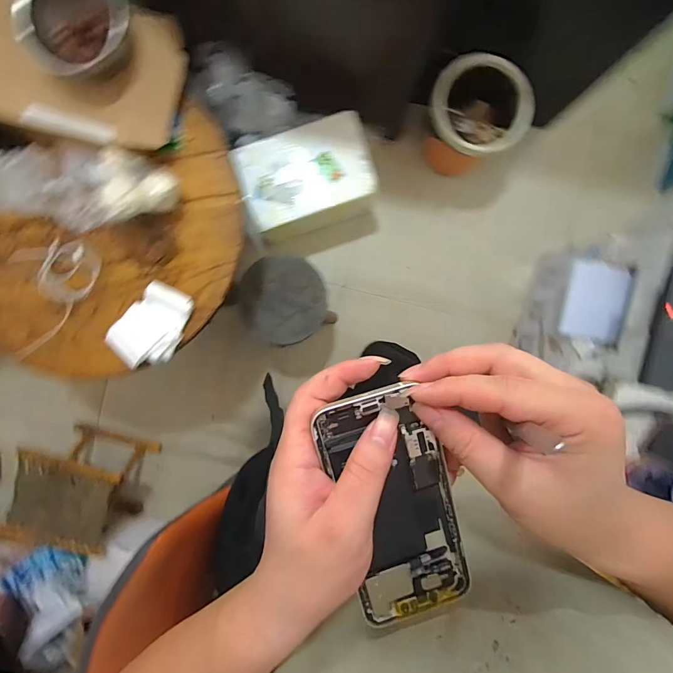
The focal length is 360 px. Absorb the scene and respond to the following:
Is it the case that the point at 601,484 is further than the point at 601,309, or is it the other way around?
the point at 601,309

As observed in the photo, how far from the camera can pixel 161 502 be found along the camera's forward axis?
1.40 metres

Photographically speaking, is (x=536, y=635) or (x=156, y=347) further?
(x=156, y=347)

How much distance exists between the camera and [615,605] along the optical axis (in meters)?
0.22

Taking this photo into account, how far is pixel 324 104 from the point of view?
1.22m

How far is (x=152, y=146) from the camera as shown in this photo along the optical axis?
786mm

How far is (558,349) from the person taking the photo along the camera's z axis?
1.10 metres

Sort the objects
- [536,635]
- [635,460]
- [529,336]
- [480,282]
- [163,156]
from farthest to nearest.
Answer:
[480,282] → [529,336] → [163,156] → [635,460] → [536,635]

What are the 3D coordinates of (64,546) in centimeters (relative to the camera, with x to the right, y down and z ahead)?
(-83.9, 64.8, 111.5)

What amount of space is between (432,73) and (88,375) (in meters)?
1.31

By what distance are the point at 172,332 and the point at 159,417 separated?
703 mm

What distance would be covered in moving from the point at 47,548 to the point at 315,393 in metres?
1.44

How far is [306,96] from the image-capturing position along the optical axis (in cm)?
120.2

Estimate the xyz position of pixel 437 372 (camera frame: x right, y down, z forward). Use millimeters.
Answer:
(58, 21, 207)

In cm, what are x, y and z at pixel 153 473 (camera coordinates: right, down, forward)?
(-71.0, 53.1, 139.8)

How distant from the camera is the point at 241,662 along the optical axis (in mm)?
191

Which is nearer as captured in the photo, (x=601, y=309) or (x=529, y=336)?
(x=601, y=309)

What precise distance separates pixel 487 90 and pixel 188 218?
977 millimetres

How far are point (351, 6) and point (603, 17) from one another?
0.65 meters

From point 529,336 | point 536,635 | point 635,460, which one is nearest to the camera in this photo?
point 536,635

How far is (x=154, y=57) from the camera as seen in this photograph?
730 millimetres

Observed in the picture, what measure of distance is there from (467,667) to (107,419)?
4.910 feet

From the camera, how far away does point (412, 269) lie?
56.22 inches
